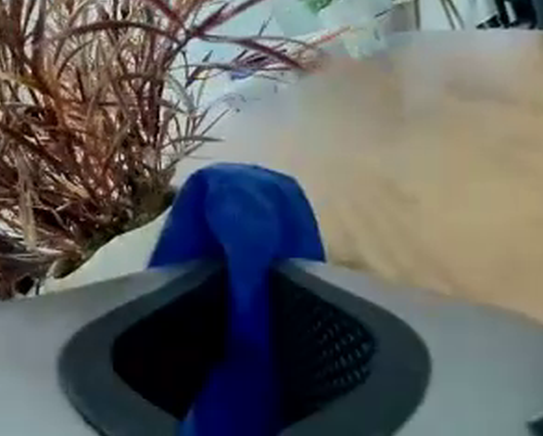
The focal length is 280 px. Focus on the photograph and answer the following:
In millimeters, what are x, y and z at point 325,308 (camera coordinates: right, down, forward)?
(15, 26, 83)

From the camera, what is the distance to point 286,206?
0.11 meters

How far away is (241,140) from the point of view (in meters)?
0.42

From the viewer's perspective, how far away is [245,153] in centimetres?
36.3

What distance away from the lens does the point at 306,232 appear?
4.65 inches

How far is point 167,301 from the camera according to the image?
79 mm

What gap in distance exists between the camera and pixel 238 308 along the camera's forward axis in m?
0.11

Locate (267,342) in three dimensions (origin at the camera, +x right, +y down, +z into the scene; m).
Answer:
(-0.001, 0.049, 0.114)

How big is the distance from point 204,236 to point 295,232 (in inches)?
1.40

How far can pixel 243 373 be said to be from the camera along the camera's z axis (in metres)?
0.11

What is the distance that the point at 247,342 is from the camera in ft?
0.37

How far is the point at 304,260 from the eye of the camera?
112 millimetres

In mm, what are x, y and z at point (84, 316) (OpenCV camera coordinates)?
(-47, 28, 67)
